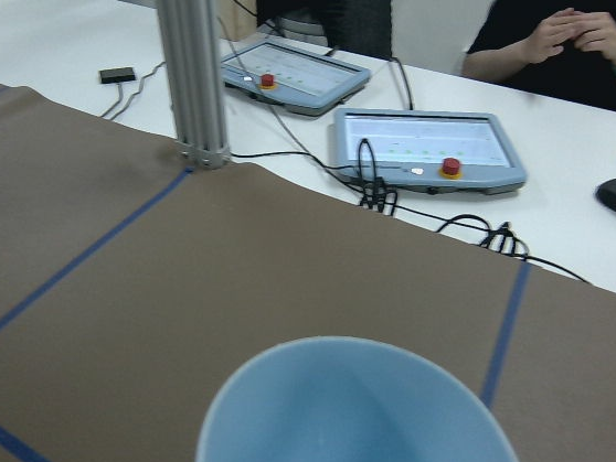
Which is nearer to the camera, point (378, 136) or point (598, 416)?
point (598, 416)

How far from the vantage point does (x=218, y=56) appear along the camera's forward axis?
56.8 centimetres

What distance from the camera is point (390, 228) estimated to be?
1.863ft

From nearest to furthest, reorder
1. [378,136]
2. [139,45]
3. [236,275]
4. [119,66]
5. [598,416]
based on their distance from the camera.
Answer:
[598,416] < [236,275] < [378,136] < [119,66] < [139,45]

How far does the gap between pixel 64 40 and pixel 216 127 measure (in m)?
0.788

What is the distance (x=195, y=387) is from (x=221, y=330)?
59 mm

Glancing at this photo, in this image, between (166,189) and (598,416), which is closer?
(598,416)

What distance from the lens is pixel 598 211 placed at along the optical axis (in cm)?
77.8

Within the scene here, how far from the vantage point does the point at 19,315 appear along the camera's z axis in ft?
1.485

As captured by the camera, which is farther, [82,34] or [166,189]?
[82,34]

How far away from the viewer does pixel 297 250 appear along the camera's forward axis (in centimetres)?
53.5

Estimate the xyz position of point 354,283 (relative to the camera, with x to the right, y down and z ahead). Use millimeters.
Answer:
(46, 52, 503)

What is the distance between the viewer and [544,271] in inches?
20.68

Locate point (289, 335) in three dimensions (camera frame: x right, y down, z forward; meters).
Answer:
(-0.016, 0.093, 0.451)

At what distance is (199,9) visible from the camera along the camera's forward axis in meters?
0.518

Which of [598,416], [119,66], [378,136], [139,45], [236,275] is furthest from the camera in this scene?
[139,45]

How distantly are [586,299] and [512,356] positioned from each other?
0.376 ft

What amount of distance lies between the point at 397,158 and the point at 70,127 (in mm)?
499

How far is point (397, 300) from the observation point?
488 mm

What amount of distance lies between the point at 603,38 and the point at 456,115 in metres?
0.333

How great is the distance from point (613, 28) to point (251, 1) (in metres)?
0.789

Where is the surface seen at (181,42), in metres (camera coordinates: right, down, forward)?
(-0.137, -0.205, 0.546)

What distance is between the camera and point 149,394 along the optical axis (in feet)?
1.313
